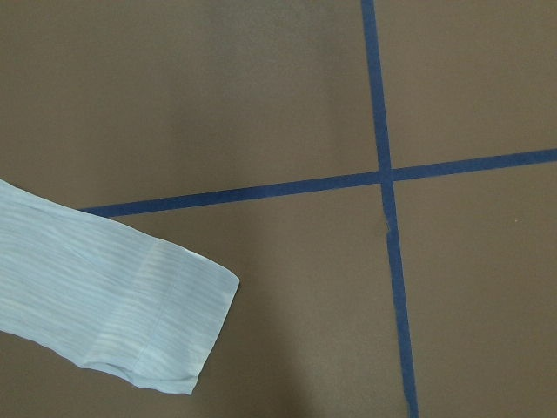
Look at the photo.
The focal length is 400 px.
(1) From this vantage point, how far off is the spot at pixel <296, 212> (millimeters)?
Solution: 326 mm
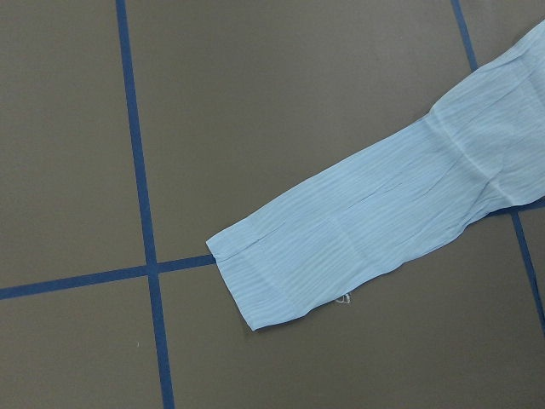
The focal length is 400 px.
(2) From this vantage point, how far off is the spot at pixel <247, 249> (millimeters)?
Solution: 399 mm
